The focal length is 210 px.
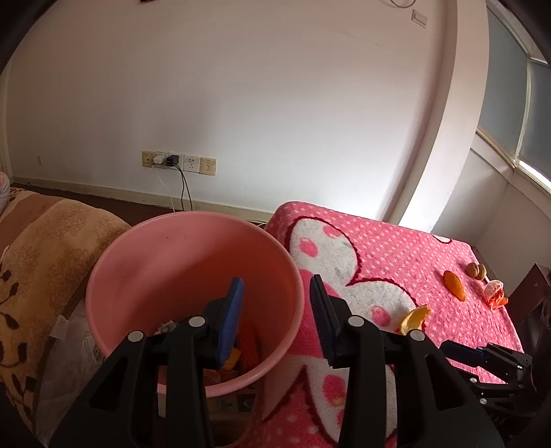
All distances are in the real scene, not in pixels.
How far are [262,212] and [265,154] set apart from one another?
1.046 feet

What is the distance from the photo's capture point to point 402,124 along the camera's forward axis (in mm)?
800

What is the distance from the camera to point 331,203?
3.544 ft

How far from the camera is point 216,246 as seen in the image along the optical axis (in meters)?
0.287

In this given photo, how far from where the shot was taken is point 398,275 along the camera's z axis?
0.285m

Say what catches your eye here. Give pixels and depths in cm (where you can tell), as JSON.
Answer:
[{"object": "pink bucket", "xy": [193, 241], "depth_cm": 28.0}, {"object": "brown floral bedspread", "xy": [41, 261]}, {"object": "crumpled orange scrap", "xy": [494, 293]}]

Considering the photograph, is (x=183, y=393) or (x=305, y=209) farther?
(x=305, y=209)

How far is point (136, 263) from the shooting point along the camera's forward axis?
227 millimetres

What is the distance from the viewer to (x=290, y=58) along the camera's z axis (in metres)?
0.670

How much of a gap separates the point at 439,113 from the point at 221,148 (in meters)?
1.067

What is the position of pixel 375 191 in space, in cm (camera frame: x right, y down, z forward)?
(52.3, -18.9, 102.7)

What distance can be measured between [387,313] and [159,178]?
1.155m

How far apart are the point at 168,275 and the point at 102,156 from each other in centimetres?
118.8

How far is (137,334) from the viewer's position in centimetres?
6.2

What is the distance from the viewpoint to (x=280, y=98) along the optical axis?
0.782 meters

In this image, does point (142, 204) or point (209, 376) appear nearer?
point (209, 376)

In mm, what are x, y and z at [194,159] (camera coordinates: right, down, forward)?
(-397, -332, 939)

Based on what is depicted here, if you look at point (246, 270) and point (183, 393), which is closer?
point (183, 393)
